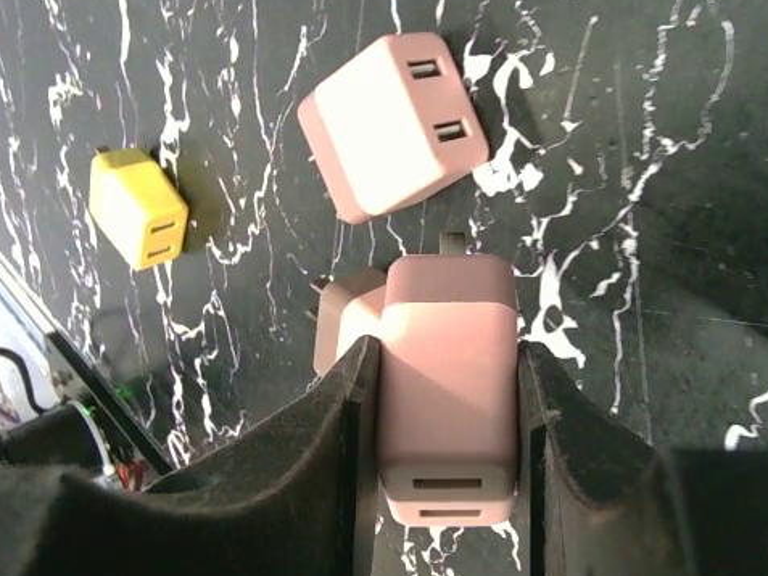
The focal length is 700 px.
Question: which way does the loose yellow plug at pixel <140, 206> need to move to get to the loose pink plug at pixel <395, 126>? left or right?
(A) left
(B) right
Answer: (B) right

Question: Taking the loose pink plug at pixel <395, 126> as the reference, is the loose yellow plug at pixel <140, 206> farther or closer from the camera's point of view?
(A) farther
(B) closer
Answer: (A) farther

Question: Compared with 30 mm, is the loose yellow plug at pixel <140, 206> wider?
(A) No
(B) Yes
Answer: (B) Yes

